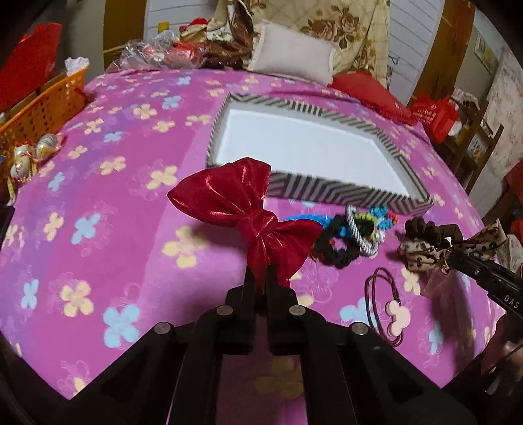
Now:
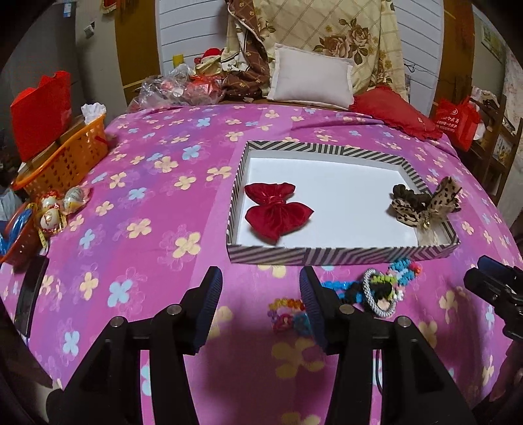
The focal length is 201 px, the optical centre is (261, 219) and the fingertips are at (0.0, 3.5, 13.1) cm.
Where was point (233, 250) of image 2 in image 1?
[213, 168]
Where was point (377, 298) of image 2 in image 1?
[360, 234]
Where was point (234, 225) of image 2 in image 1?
[214, 150]
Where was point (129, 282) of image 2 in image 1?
[97, 216]
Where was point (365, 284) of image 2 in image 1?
[349, 216]
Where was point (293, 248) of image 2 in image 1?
[274, 173]
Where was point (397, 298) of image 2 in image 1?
[379, 238]
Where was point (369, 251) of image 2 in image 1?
[348, 188]
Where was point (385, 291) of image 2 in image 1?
[368, 229]
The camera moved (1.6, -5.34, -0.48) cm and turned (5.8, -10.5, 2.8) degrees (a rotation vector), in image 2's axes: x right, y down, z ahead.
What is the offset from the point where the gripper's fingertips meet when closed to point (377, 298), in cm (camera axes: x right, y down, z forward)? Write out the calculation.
Match in image 1: (360, 234)
Lens distortion: too large to triangulate
Depth by eye ≈ 17.2 cm
Right of the camera ≈ 12.0 cm
Down from the camera ≈ 8.2 cm
From the fingertips = (right, down, depth) − fingertips = (12.0, 8.2, 17.2) − (0.0, 3.5, 13.1) = (12.0, 4.7, 4.1) cm
If I closed now, would that point be between the fingertips? no
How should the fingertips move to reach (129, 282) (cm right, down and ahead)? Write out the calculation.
Match in image 1: (97, 216)
Lens distortion: too large to triangulate
Depth by eye ≈ 19.4 cm
Right of the camera ≈ -15.7 cm
Down from the camera ≈ 7.6 cm
From the fingertips = (right, down, depth) − fingertips = (-15.7, 7.6, 19.4) − (0.0, 3.5, 13.1) = (-15.7, 4.1, 6.3) cm
If I closed now, would that point be between the fingertips? no
